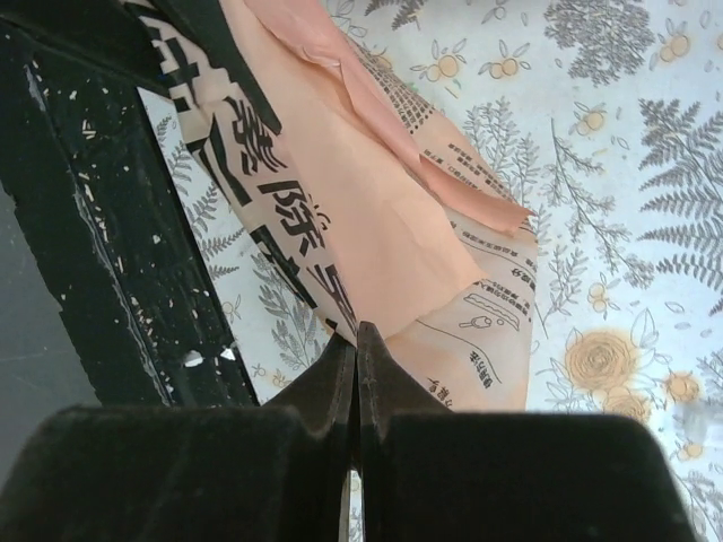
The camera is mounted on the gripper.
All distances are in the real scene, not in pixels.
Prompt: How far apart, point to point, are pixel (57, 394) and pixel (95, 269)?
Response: 11.0 cm

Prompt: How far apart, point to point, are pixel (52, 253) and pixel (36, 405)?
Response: 12.6 cm

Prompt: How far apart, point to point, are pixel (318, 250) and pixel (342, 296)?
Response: 1.5 cm

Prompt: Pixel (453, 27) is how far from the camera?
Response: 26.7 cm

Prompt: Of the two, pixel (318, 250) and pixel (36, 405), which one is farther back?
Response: pixel (36, 405)

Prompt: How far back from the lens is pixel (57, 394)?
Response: 34.4 cm

